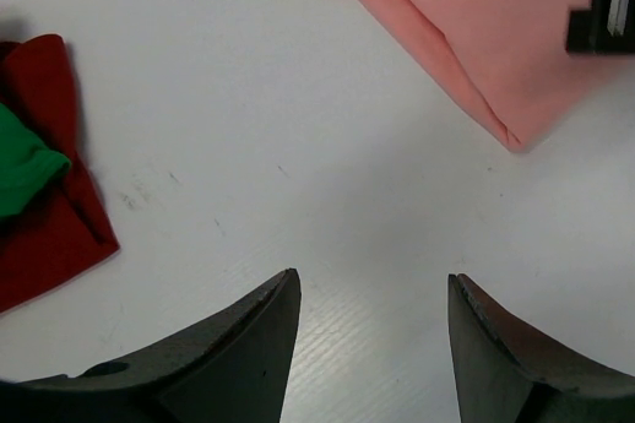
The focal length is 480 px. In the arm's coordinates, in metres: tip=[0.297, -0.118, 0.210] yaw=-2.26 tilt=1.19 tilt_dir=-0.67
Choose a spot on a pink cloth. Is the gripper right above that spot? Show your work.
Pink cloth: pixel (483, 28)
Going straight down, the gripper lands at: (395, 335)
Error right in the picture ≈ 0.069 m
Error up in the picture ≈ 0.240 m
Picture right, in the arm's axes = (cos(yaw), sin(yaw)) = (cos(-2.26), sin(-2.26)) = (-0.636, -0.772)
Picture up, in the arm's axes = (-sin(yaw), cos(yaw)) = (0.772, -0.636)
Move = error right * picture right + error up * picture up = 0.069 * (-0.636, -0.772) + 0.240 * (0.772, -0.636) = (0.141, -0.206) m
New position = tip + move = (0.297, -0.118) + (0.141, -0.206) = (0.438, -0.324) m
Length of the move = sqrt(0.141^2 + (-0.206)^2) = 0.250 m
Lined up (within 0.02 m)? 0.250 >= 0.02, so no
